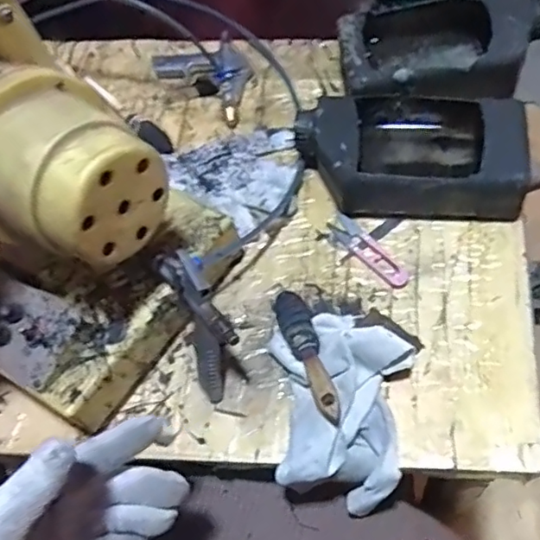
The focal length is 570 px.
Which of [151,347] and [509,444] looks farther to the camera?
[151,347]

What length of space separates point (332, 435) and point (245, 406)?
92 millimetres

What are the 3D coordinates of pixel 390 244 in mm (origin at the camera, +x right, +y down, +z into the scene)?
(120, -25, 553)

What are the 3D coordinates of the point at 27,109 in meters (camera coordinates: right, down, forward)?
(-0.148, -0.098, 0.403)

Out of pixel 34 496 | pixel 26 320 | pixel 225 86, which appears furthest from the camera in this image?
pixel 225 86

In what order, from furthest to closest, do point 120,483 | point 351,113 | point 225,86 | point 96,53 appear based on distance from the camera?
point 96,53
point 225,86
point 351,113
point 120,483

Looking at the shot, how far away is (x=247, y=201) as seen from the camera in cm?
60.0

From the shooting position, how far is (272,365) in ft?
1.678

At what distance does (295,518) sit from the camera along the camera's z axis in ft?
1.624

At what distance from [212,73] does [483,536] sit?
768mm

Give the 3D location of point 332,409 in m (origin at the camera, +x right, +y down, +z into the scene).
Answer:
(0.049, 0.110, 0.435)

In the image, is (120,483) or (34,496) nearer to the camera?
(34,496)

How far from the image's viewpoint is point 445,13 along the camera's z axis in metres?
0.629

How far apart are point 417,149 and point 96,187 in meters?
0.339

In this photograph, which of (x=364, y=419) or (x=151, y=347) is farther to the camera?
(x=151, y=347)

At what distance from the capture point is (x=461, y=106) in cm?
57.3

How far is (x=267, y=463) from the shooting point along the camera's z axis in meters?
0.464

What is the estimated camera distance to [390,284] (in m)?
0.531

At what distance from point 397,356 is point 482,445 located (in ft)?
0.332

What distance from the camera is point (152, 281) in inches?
19.94

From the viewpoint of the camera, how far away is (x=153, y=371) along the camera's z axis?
0.526 metres

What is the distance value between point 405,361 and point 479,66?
31.5 cm
